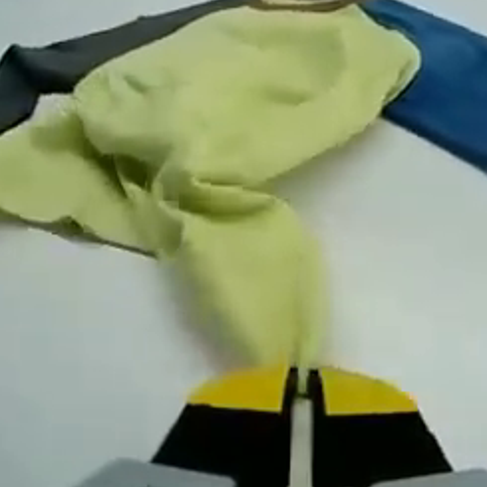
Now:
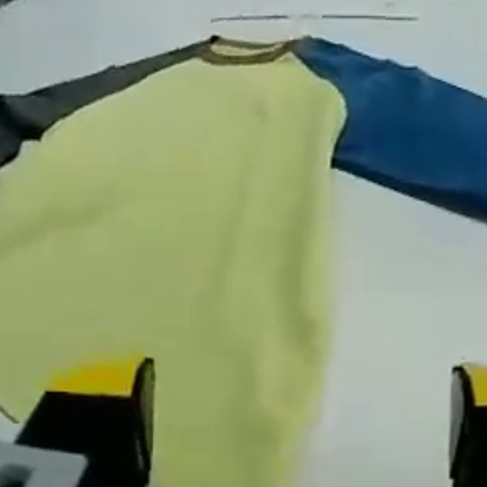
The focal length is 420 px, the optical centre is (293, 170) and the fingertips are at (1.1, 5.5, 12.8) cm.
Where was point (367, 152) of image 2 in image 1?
[435, 114]
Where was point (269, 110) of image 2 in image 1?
[330, 58]
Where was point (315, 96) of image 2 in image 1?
[382, 48]
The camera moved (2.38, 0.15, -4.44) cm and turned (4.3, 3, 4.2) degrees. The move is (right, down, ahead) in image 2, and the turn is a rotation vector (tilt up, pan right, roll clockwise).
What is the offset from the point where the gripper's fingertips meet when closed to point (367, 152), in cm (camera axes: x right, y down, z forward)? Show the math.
Match in image 1: (435, 114)
Lens distortion: too large to triangulate
Depth by eye ≈ 28.7 cm
Right of the camera = (x - centre x) × depth / focal length = (367 - 293) × 28.7 / 420 = 5.1 cm
Down from the camera = (y - centre y) × depth / focal length = (152 - 170) × 28.7 / 420 = -1.2 cm
From the fingertips = (right, down, depth) - fingertips = (5.1, -1.2, 28.7) - (1.1, 5.5, 12.8) = (4.0, -6.7, 15.9) cm
Between the fingers? no
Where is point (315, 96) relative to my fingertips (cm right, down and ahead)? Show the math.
Match in image 1: (382, 48)
Lens distortion: too large to triangulate
Depth by eye ≈ 35.0 cm
Right of the camera = (x - centre x) × depth / focal length = (315 - 293) × 35.0 / 420 = 1.8 cm
Down from the camera = (y - centre y) × depth / focal length = (96 - 170) × 35.0 / 420 = -6.2 cm
From the fingertips = (right, down, depth) - fingertips = (1.8, -6.2, 35.0) - (1.1, 5.5, 12.8) = (0.7, -11.7, 22.2) cm
Between the fingers? no
